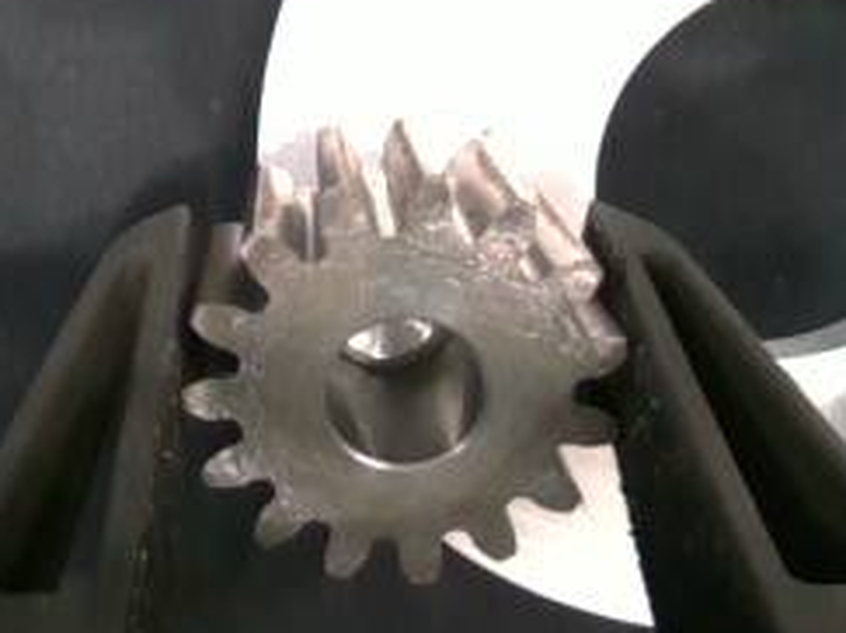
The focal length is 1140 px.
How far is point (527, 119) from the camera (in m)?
0.141
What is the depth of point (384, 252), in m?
0.099
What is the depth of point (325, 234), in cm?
10.0
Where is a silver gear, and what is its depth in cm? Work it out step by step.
Position in the image: (391, 273)
Opposite edges: (330, 531), (500, 165)
Size in pixels = sqrt((500 - 330)**2 + (531 - 165)**2) = 404 px
Real size ~ 3.9 cm
Depth = focal length * real size / size in pixels = 1140 * 3.9 / 404 = 11.0 cm
